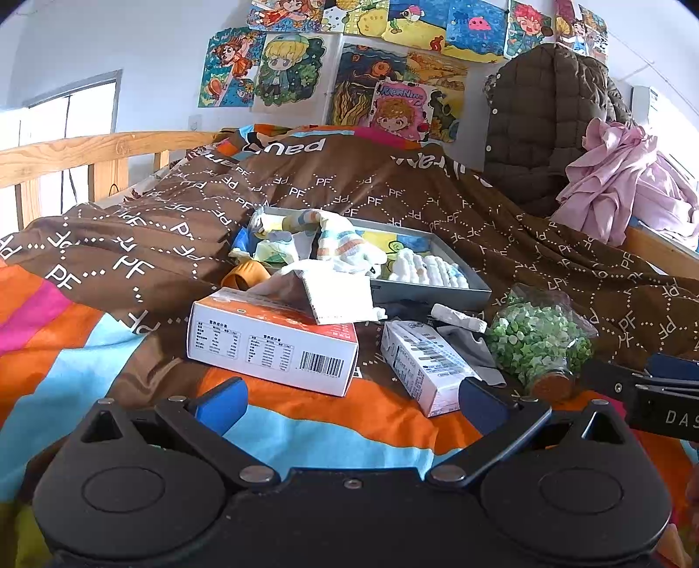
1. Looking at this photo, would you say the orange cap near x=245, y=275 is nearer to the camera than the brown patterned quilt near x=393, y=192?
Yes
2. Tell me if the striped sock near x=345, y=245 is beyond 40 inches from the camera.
No
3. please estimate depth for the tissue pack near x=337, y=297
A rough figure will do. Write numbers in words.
Eleven inches
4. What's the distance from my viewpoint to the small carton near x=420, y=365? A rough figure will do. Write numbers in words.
Eleven inches
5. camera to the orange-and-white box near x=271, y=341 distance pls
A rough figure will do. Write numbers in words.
Nine inches
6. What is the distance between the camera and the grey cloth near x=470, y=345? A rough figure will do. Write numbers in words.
Thirteen inches
